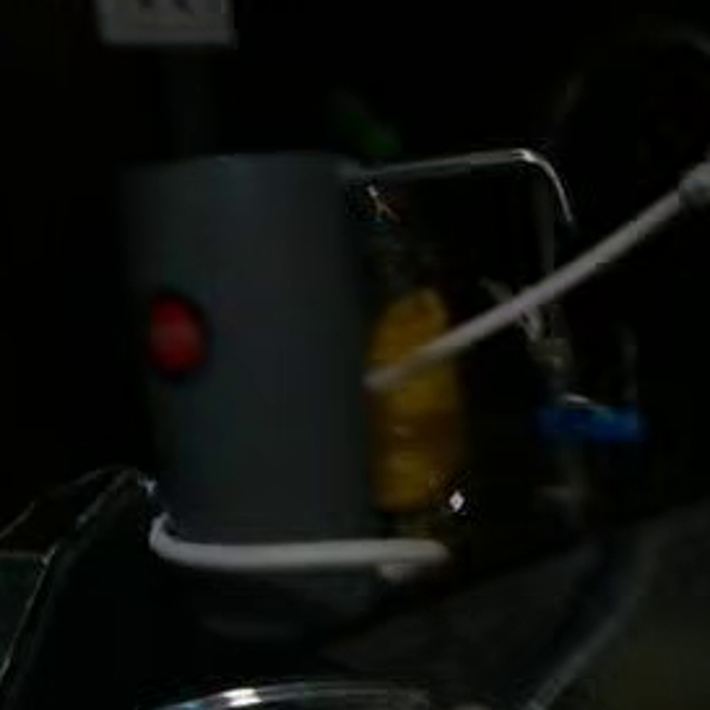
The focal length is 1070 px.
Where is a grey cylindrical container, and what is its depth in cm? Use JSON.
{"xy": [240, 243], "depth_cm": 52.5}
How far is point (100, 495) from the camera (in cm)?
9.1
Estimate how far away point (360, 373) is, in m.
0.577
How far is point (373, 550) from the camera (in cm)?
53.4
